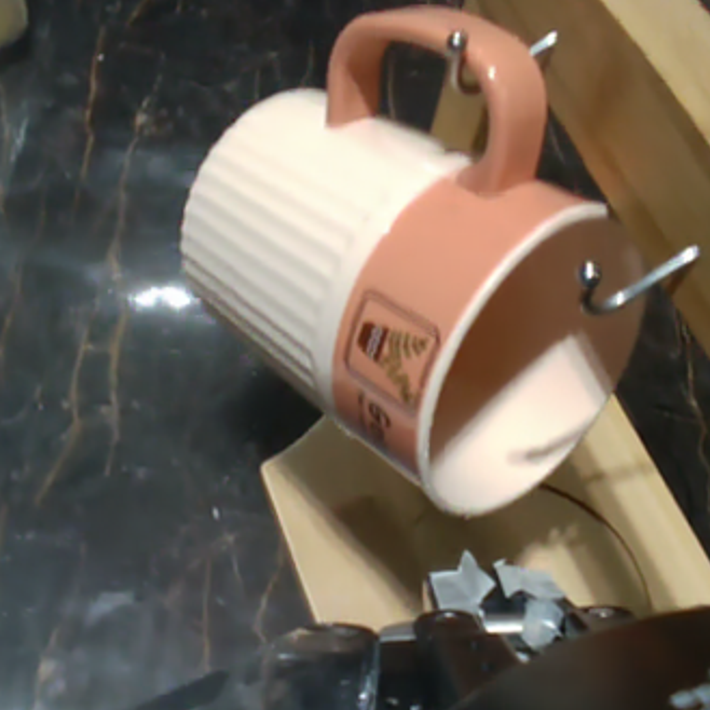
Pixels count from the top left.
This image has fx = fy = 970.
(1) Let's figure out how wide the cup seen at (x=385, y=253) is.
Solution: Just about 9 centimetres.
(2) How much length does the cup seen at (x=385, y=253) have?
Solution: That's around 13 centimetres.
